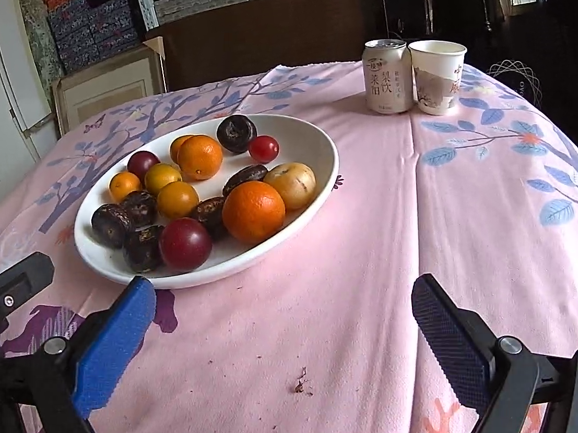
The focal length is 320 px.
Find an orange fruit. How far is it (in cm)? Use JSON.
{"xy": [255, 207], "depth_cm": 21.6}
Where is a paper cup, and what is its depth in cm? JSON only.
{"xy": [437, 59], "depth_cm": 31.8}
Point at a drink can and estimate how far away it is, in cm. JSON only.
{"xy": [388, 69], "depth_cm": 35.8}
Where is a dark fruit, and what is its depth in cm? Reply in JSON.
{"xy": [185, 243], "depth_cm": 21.0}
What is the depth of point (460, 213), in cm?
22.7
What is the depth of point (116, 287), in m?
0.236
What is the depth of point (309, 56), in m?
1.114
